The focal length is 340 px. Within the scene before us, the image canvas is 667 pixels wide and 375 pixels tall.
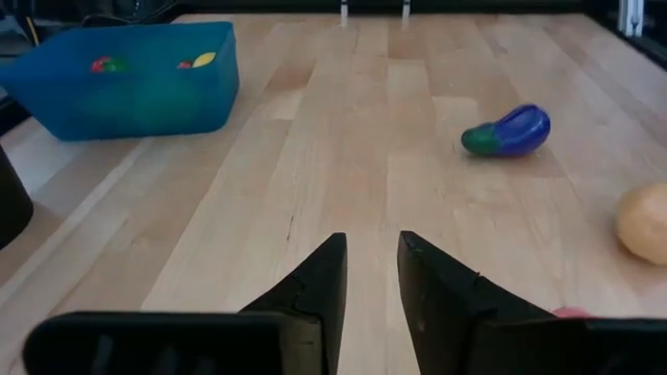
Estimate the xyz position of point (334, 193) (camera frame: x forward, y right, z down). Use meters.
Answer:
(0.257, -0.002, 0.002)

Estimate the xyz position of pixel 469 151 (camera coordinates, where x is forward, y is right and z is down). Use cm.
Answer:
(27.5, 10.8, -3.2)

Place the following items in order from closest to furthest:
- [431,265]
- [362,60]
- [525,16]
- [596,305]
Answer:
1. [431,265]
2. [596,305]
3. [362,60]
4. [525,16]

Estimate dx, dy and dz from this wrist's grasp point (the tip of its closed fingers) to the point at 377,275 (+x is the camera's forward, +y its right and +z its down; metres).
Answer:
(0.093, 0.015, 0.032)

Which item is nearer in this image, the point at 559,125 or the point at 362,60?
the point at 559,125

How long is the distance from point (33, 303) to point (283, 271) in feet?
0.479

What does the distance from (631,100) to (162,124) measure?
1.527 ft

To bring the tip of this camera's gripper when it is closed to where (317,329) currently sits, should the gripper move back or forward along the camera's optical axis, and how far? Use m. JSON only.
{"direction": "back", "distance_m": 0.054}

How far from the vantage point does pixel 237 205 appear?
0.818 ft

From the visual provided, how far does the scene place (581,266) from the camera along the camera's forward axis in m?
0.203

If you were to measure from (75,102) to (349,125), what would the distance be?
23.9cm

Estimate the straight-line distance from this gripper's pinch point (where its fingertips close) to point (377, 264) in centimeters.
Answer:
10.3

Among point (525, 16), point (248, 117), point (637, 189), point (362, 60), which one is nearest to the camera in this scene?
point (637, 189)

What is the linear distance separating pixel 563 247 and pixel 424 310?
7.38 inches

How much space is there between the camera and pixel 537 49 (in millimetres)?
451

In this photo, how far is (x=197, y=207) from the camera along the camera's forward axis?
0.816 ft

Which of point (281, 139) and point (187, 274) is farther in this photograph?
point (281, 139)

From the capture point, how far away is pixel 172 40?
366 millimetres

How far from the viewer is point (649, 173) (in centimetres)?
26.1

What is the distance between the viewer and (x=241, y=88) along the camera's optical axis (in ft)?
1.287

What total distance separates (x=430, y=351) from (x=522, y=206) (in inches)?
8.07

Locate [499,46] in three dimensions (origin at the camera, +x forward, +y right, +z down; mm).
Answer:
(461, 225, -199)

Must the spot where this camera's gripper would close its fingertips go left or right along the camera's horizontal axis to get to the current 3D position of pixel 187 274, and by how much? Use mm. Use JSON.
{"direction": "left", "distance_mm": 102}

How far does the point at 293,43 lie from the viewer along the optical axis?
1.616ft

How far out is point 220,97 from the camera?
1.004ft

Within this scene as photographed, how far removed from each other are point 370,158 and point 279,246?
112mm
